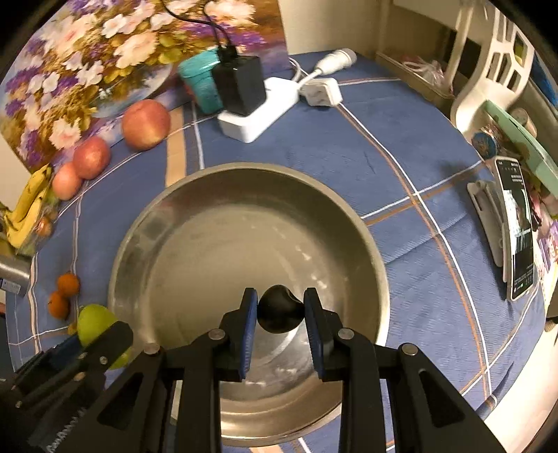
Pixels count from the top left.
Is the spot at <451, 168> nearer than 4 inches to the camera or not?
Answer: no
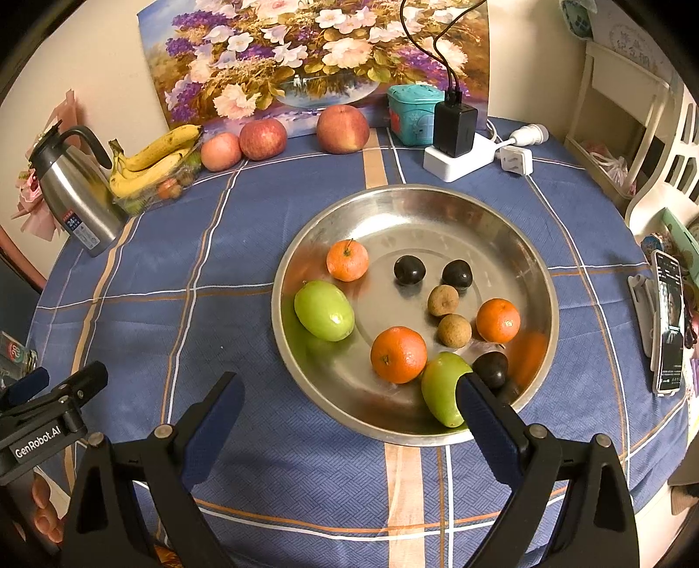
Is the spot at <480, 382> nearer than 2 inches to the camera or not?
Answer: no
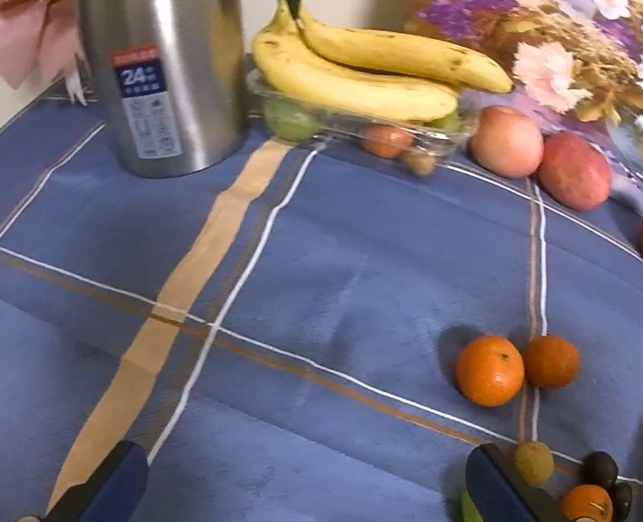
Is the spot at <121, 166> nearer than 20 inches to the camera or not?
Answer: yes
